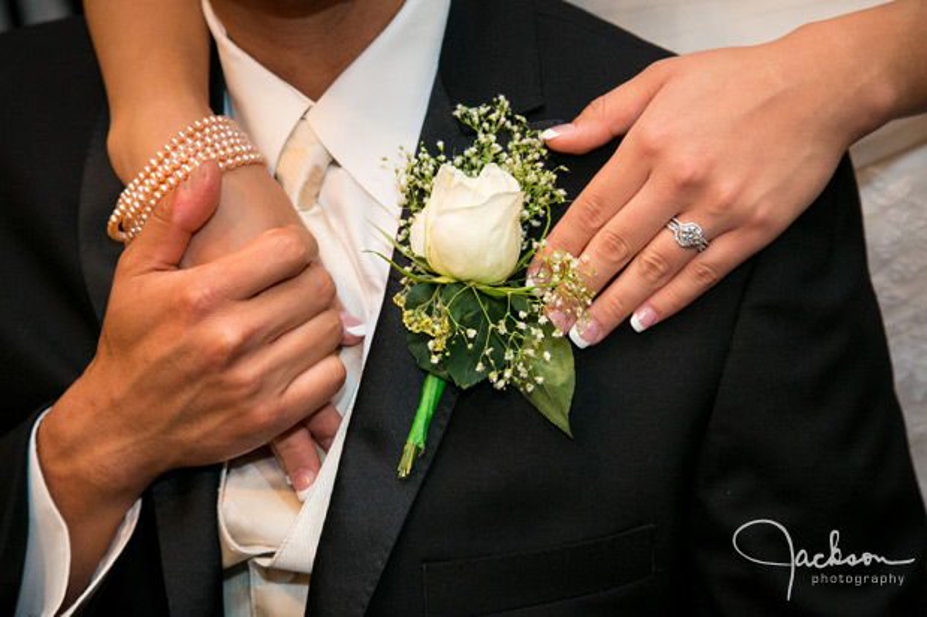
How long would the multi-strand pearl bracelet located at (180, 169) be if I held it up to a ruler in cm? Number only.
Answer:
7
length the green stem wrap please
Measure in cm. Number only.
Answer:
4
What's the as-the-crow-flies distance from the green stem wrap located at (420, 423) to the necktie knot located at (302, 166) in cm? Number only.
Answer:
13
